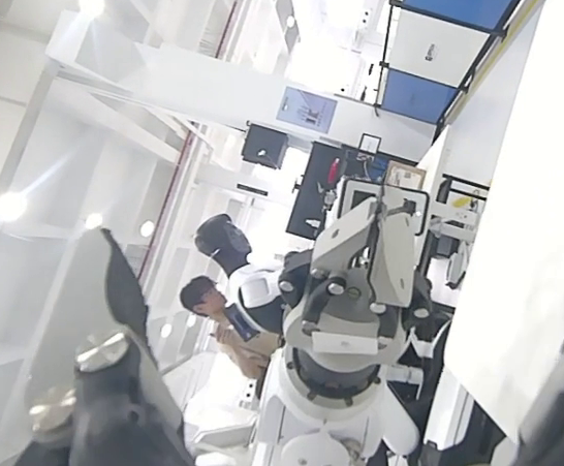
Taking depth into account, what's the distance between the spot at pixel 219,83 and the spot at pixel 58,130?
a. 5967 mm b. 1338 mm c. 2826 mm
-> b
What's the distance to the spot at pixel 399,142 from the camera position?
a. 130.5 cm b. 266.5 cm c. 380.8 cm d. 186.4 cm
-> c
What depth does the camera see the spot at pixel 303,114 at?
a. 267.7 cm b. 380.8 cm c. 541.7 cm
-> b
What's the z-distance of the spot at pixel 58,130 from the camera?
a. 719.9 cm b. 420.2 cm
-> b
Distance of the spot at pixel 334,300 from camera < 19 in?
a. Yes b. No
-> a
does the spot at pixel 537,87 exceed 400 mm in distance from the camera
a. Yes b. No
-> a
